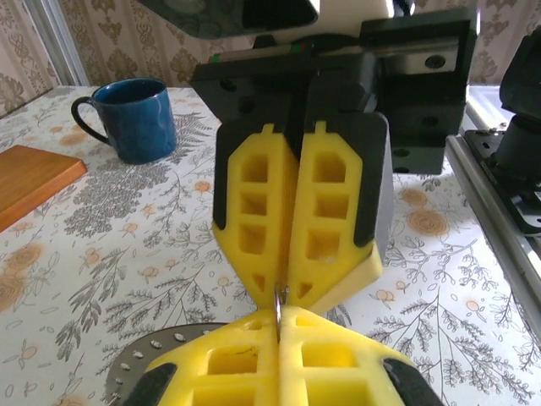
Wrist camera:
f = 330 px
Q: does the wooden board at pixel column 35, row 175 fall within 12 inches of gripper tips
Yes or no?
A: no
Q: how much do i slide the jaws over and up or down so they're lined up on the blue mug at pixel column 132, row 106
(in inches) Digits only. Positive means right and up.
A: -6.5, 0.3
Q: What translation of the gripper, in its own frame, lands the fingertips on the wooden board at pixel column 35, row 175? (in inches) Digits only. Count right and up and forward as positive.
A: -11.2, -2.6, 11.5
